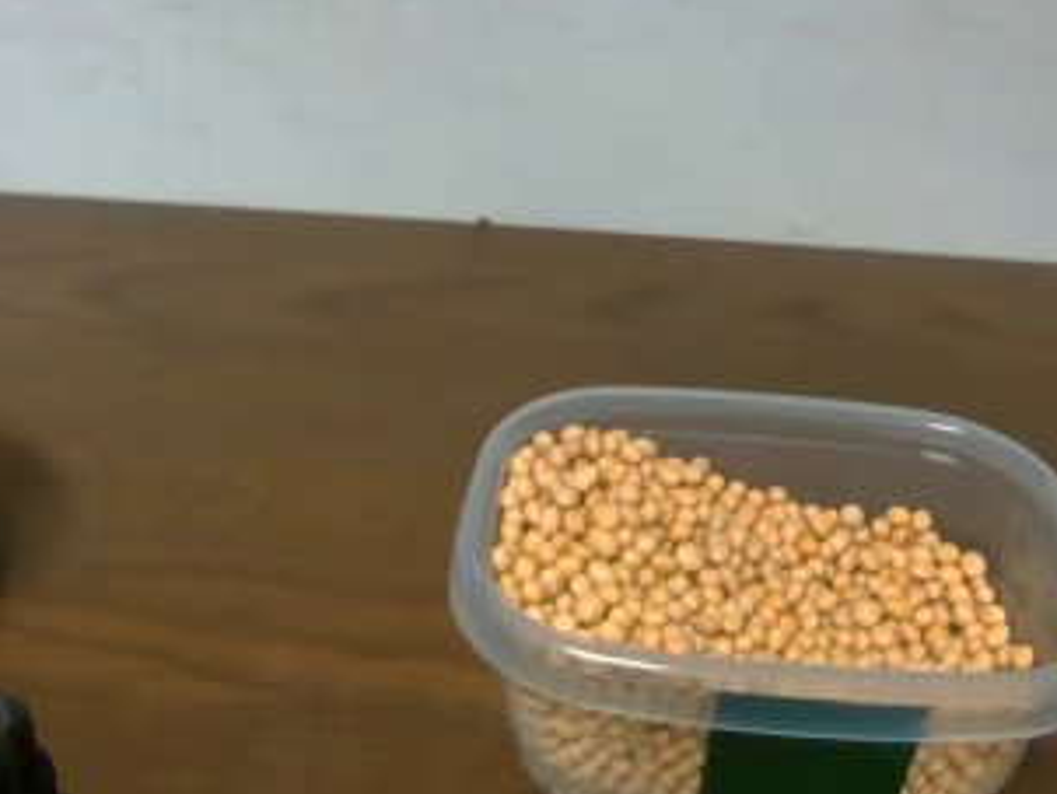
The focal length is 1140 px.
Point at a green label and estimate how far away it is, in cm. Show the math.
Pixel: (796, 788)
Edge pixels: (707, 749), (898, 793)
Span in the image = √((898 − 707)² + (793 − 749)²) = 196 px
Actual span ≈ 4.7 cm
Distance from the camera = focal length × actual span ÷ span in the image = 1140 × 4.7 ÷ 196 = 27.3 cm
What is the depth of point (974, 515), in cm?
32.3
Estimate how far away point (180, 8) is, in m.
0.55
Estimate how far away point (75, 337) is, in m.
0.48
